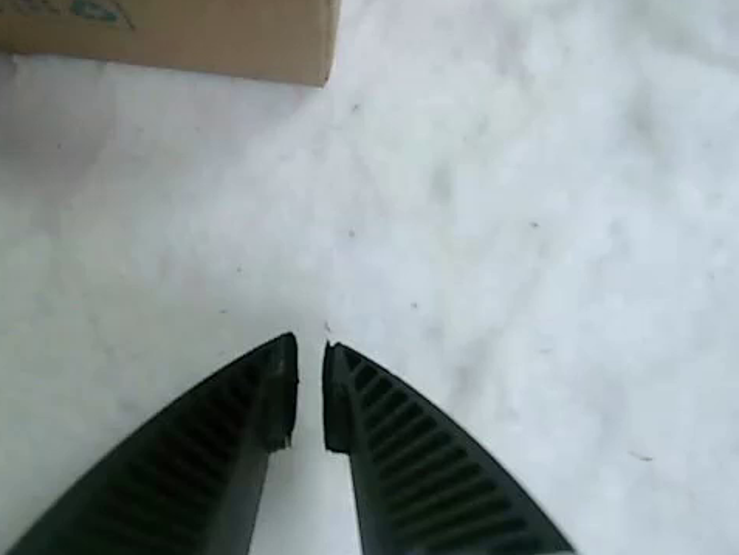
Depth reading at the spot at x=527, y=227, in mm?
147 mm

What depth does the camera see the spot at x=11, y=24 at, in mm?
127 mm

Distance of the spot at x=374, y=434 from the lens, in mm?
109 mm

depth of the spot at x=513, y=210
[mm]
147 mm

What is the true 3D distance from the spot at x=527, y=227 to the spot at x=454, y=375, in mm?
34 mm

Tell me how far into the scene the spot at x=454, y=375 sits, measured from the camera. [mm]
142 mm

Report the depth value at the spot at x=312, y=281. [mm]
144 mm

